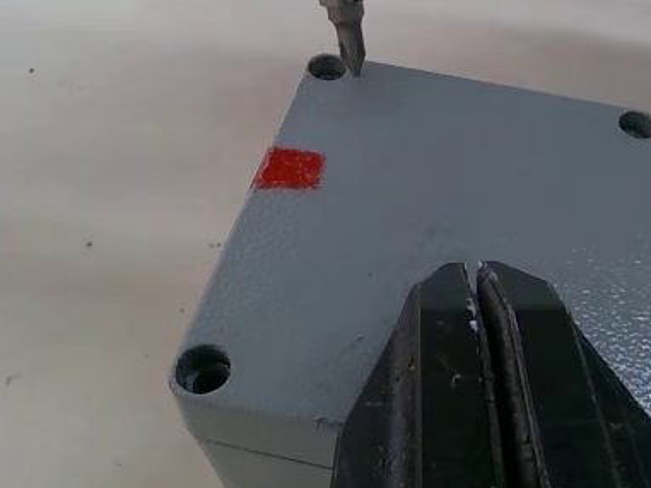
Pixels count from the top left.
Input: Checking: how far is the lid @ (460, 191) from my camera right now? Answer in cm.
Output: 11.5
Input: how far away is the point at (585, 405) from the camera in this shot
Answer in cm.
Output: 6.3
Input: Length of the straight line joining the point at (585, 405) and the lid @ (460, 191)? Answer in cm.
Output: 5.8
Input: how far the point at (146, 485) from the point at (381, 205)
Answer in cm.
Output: 7.6
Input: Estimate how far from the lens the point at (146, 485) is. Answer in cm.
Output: 14.1
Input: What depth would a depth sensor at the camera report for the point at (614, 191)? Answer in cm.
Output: 11.2
